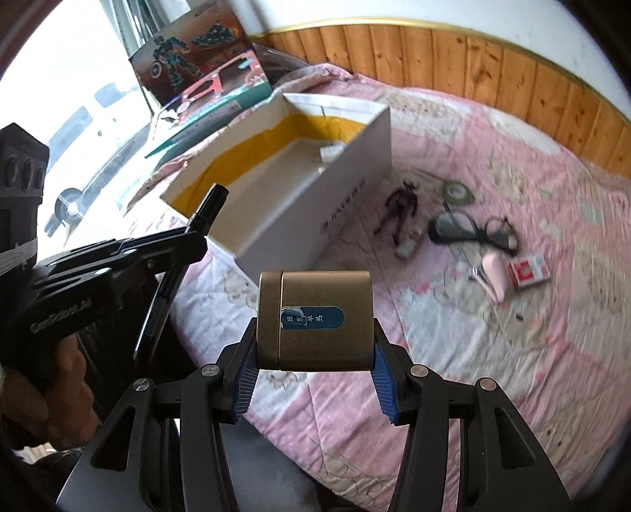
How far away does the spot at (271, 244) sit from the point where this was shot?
0.238 m
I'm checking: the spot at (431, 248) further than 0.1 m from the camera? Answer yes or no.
yes
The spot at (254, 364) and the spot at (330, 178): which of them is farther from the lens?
the spot at (330, 178)
